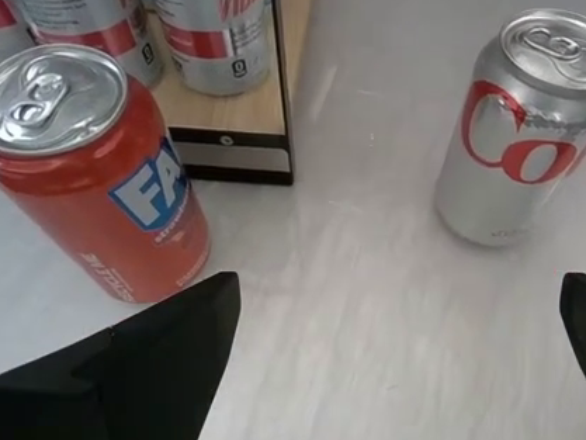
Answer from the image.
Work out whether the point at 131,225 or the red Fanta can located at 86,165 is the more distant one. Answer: the point at 131,225
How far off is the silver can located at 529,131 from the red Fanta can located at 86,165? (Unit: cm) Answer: 17.1 centimeters
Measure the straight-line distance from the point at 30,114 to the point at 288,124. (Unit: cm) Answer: 12.2 centimeters
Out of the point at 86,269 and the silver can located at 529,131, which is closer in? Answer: the silver can located at 529,131
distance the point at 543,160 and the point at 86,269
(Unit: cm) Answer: 21.3 centimeters
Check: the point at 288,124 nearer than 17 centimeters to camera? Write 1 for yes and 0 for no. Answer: 0
